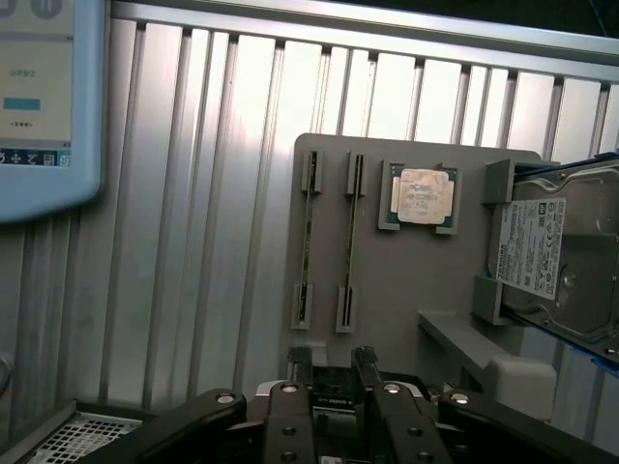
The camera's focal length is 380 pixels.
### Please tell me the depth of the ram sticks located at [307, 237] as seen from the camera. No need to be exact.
From where the picture was taken, the ram sticks located at [307, 237] are about 32 cm away.

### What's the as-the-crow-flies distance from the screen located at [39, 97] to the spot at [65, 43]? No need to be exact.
Straight-line distance, the screen located at [39, 97] to the spot at [65, 43]: 5 cm.

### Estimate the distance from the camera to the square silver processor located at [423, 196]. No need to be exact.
The square silver processor located at [423, 196] has a depth from the camera of 30 cm.

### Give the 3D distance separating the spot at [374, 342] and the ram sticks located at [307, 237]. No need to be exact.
The 3D distance between the spot at [374, 342] and the ram sticks located at [307, 237] comes to 11 cm.

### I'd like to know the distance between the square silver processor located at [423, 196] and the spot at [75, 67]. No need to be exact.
The real-world distance between the square silver processor located at [423, 196] and the spot at [75, 67] is approximately 29 cm.

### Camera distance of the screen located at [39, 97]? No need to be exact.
Measured from the camera, the screen located at [39, 97] is 29 cm away.

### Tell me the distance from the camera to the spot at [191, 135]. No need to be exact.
The distance between the lens and the spot at [191, 135] is 32 cm.

